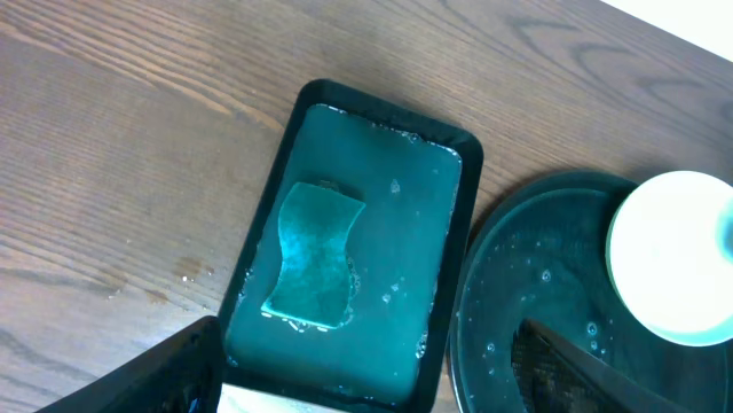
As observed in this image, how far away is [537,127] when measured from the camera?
0.434 meters

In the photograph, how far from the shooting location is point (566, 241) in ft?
1.319

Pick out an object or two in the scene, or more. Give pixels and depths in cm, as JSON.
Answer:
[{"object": "sponge", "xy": [315, 252], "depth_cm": 31.9}, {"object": "black tray", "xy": [538, 299], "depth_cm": 38.1}]

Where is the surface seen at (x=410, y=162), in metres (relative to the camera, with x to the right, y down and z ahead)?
(0.042, -0.046, 0.383)

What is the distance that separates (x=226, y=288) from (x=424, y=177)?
21.6cm

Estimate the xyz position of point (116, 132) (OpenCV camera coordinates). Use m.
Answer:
(-0.229, -0.067, 0.333)

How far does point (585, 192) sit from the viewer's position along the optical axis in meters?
0.418

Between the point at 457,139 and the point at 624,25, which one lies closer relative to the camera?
the point at 457,139

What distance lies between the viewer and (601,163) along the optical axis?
0.444m

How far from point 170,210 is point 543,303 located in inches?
14.65

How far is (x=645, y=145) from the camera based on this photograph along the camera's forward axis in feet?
1.526

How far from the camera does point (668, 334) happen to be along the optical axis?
1.292 ft

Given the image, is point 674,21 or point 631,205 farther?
point 674,21

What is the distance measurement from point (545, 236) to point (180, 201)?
1.202 ft

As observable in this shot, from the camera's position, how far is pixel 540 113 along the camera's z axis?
439 millimetres

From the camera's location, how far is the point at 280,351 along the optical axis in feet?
1.043

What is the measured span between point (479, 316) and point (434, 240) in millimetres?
85

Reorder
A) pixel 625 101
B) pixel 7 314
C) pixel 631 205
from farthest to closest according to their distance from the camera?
1. pixel 625 101
2. pixel 631 205
3. pixel 7 314
